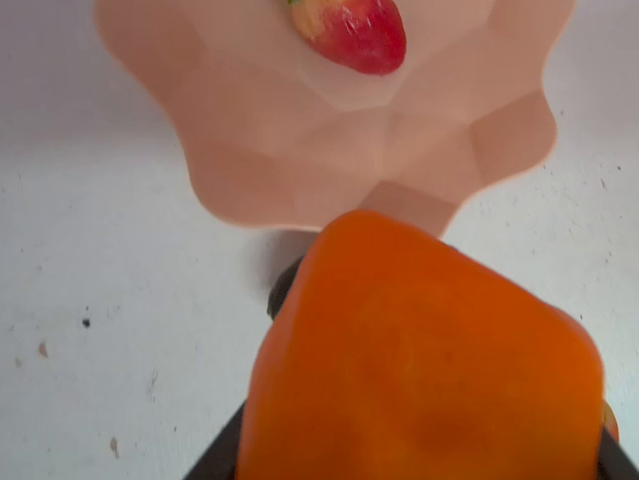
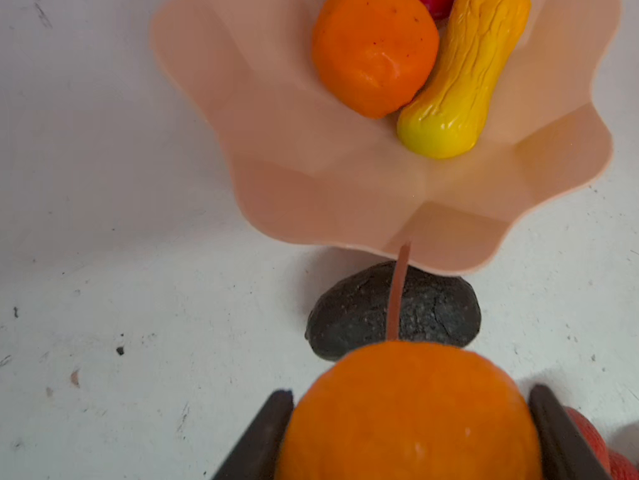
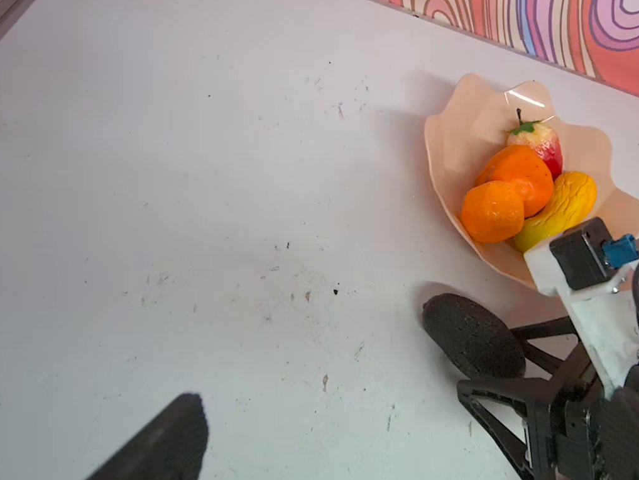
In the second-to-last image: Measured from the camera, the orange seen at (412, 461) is 7cm away.
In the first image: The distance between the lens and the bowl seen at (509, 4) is 25cm.
